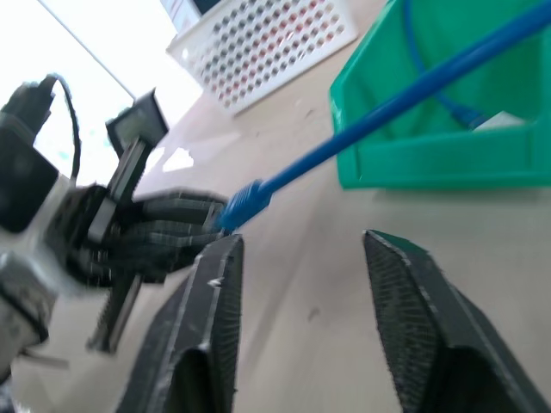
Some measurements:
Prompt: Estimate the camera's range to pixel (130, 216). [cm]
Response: Roughly 18.7 centimeters.

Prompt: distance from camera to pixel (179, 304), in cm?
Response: Pixel (179, 304) sits about 6.6 centimeters away.

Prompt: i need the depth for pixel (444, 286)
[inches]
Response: 2.6 inches, roughly.

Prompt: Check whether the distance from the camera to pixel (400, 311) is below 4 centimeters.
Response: no

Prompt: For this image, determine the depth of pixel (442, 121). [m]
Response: It's about 0.224 meters away.

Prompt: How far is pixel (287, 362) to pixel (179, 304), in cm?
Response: Around 14.0 centimeters.

